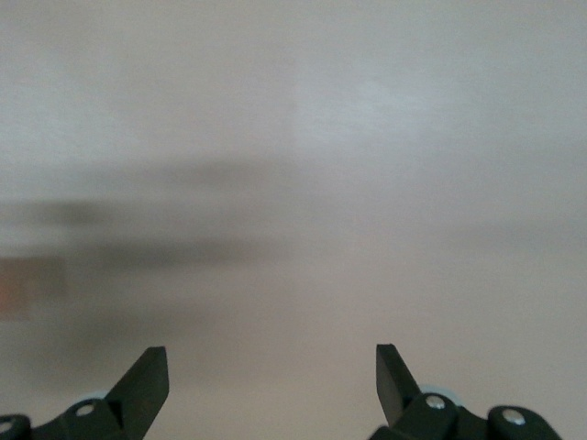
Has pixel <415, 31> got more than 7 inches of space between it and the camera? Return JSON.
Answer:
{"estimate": true}
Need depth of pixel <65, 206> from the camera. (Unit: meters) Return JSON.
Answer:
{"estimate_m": 0.43}
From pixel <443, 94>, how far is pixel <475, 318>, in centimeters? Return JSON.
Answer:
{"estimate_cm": 29}
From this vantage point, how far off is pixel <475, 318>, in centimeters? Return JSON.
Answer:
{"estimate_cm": 47}
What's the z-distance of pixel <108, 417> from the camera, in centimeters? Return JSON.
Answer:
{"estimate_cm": 10}
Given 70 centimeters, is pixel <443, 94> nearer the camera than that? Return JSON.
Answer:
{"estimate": true}
